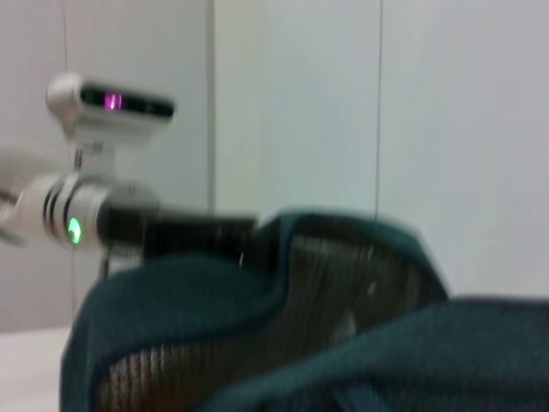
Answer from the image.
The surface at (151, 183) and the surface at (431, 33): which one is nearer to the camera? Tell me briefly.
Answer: The surface at (431, 33), by the look of it.
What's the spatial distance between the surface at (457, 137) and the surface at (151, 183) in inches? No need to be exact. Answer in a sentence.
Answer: It comes to 37 inches.
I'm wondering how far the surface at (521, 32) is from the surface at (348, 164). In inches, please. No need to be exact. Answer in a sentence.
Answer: It's about 13 inches.
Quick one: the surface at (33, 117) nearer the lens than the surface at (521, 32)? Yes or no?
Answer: no
